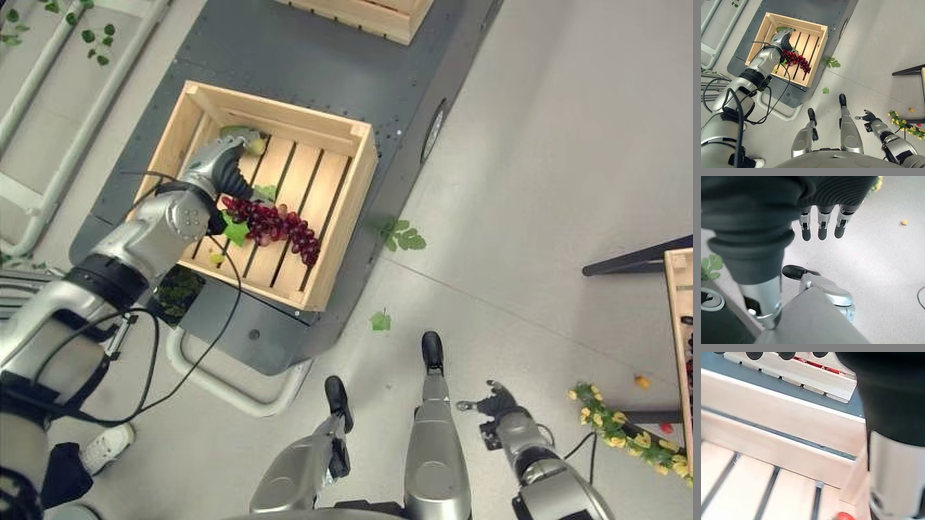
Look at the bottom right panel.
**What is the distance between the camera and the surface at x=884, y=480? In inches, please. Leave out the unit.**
3.2

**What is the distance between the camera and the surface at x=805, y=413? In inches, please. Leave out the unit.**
13.1

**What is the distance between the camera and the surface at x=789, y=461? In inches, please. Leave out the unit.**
14.8

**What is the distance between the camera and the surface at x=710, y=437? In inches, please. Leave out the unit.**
15.1

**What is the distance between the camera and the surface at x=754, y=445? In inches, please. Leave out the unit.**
14.7

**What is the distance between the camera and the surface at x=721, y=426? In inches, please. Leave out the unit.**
14.5

